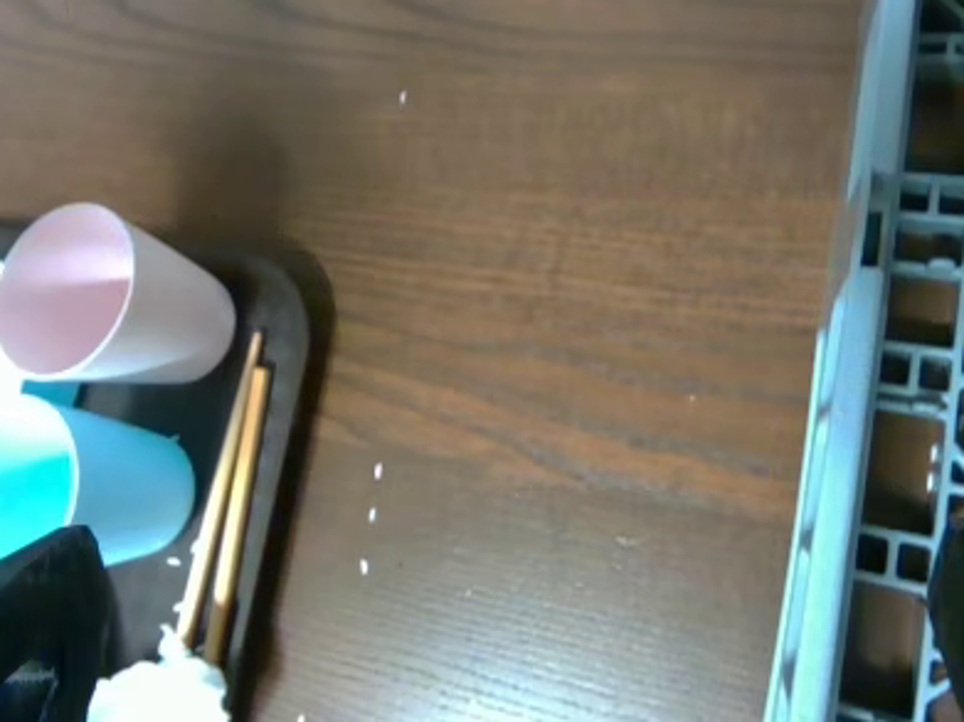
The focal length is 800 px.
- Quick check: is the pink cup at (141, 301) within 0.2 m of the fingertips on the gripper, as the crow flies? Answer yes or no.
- no
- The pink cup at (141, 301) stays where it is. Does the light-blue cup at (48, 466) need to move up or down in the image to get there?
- up
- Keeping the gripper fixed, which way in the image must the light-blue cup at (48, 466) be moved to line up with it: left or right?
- right
